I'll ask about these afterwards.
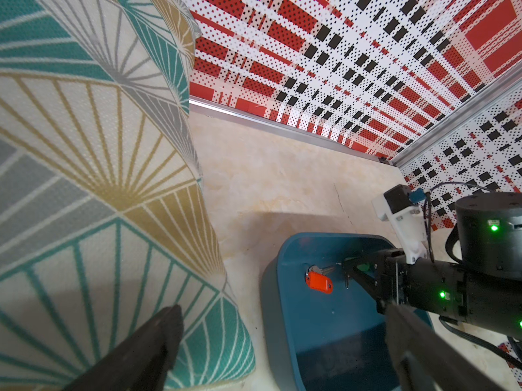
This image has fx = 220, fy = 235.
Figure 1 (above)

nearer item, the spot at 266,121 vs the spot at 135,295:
spot at 135,295
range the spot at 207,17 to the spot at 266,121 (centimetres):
21.0
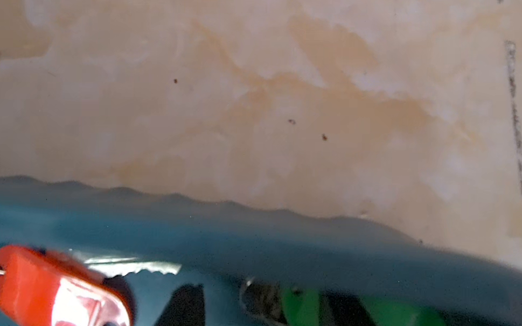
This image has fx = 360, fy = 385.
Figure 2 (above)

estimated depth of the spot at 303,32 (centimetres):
11.0
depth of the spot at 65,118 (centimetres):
11.8
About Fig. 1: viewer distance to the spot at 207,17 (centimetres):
33.2
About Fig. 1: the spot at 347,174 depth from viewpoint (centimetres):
51.8
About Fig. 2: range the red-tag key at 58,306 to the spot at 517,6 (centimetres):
16.2
